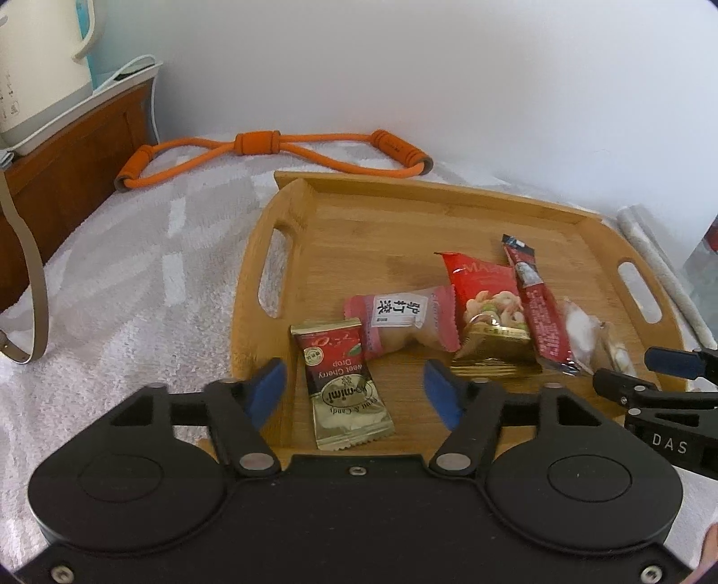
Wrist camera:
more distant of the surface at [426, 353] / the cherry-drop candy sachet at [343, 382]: surface at [426, 353]
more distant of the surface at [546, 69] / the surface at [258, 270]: surface at [546, 69]
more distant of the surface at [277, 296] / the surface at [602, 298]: surface at [602, 298]
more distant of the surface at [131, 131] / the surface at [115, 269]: surface at [131, 131]
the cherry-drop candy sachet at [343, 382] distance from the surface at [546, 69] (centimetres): 45.0
